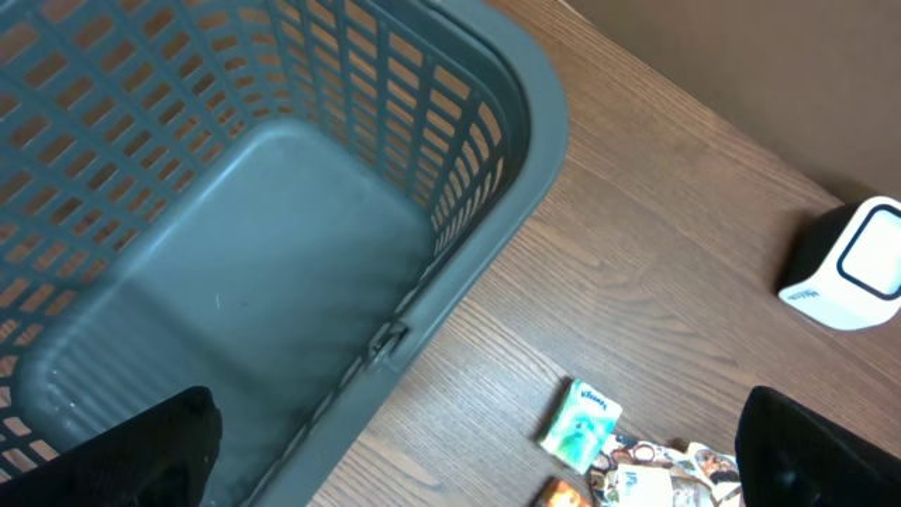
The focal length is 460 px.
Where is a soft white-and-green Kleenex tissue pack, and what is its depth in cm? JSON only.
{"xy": [586, 416], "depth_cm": 44.7}
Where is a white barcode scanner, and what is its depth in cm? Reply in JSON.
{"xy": [842, 272], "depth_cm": 46.2}
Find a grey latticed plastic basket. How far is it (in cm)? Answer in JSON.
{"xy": [279, 157], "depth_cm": 46.6}
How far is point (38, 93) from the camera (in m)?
0.28
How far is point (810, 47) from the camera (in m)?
0.45
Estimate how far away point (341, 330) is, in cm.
43.7
